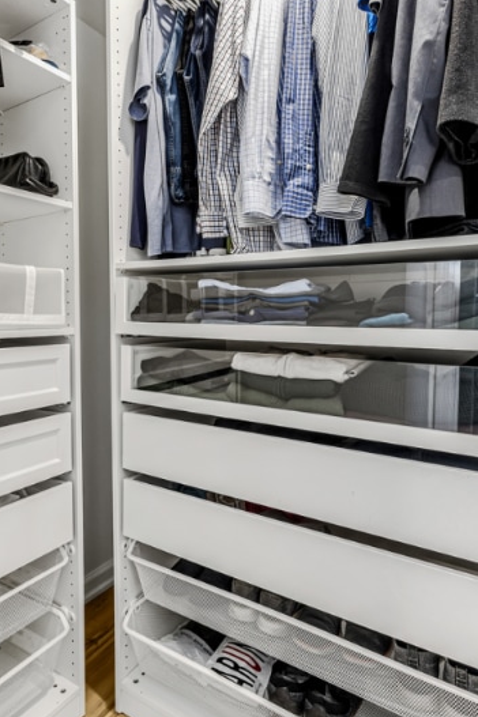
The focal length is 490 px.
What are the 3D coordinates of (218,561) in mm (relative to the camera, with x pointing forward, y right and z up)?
(1236, -54, -489)

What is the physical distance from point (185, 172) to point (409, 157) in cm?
67

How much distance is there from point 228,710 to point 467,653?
70 cm

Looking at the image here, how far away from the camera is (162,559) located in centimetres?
146

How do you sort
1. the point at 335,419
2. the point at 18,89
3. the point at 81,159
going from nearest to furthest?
the point at 335,419 → the point at 18,89 → the point at 81,159

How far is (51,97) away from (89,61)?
629mm

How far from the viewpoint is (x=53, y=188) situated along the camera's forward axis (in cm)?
120

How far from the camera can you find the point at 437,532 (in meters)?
0.96

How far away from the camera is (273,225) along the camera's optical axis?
3.80ft

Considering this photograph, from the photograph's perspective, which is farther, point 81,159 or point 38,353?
point 81,159

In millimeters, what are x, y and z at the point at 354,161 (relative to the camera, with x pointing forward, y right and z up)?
(869, 208, 359)

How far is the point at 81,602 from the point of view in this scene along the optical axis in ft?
4.58

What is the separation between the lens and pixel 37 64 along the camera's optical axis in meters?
1.14

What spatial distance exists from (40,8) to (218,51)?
537mm

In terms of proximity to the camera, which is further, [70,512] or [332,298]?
[70,512]

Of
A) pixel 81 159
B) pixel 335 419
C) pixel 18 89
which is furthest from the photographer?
pixel 81 159

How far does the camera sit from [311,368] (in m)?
1.07

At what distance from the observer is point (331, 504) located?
3.49 feet

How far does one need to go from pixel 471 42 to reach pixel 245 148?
479 mm

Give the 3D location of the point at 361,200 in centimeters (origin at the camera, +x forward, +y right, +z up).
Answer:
(101, 25, 33)

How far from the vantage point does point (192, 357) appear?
123 centimetres

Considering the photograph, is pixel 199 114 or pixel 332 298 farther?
pixel 199 114

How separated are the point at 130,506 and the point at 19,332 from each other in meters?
0.57
